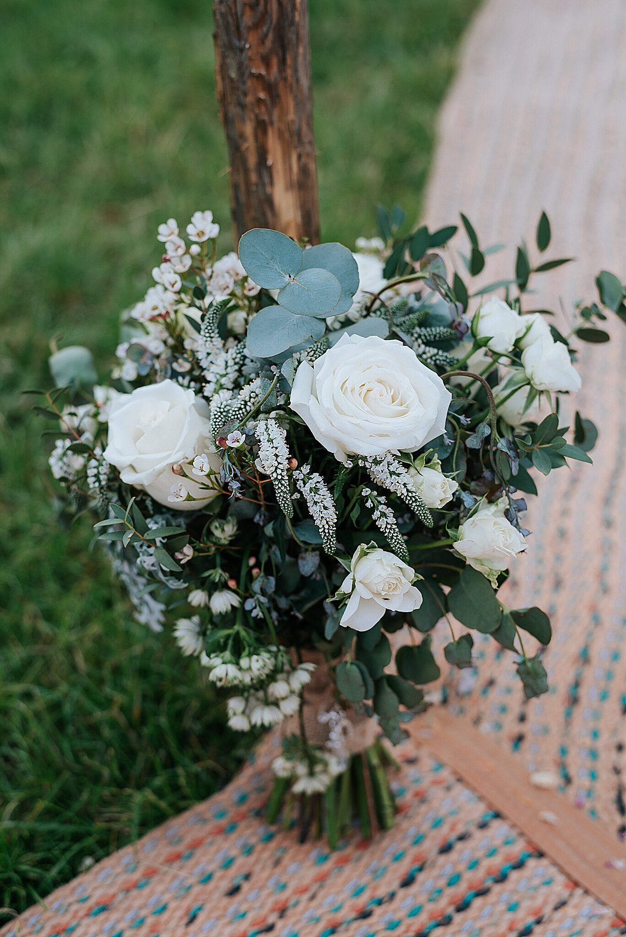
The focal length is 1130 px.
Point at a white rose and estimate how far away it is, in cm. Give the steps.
Location: (371, 397)
Edges: (292, 388), (448, 406)
Apparent size = √((448 - 292)² + (406 - 388)²) = 157 px
Physical size ≈ 8.2 cm
Distance from the camera = focal length · physical size / apparent size = 1130 · 8.2 / 157 = 59.0 cm
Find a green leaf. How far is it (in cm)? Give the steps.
Location: (280, 331)
Edges: (247, 338), (323, 322)
Apparent size = √((323 - 247)² + (338 - 322)²) = 78 px
Physical size ≈ 4.2 cm
Distance from the camera = focal length · physical size / apparent size = 1130 · 4.2 / 78 = 60.8 cm
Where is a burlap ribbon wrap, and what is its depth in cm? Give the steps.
Location: (324, 706)
Edges: (294, 655), (357, 751)
Apparent size = √((357 - 294)² + (751 - 655)²) = 115 px
Physical size ≈ 8.3 cm
Distance from the camera = focal length · physical size / apparent size = 1130 · 8.3 / 115 = 81.6 cm
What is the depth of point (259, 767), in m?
0.925
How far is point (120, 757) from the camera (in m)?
0.956
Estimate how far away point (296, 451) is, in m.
0.627
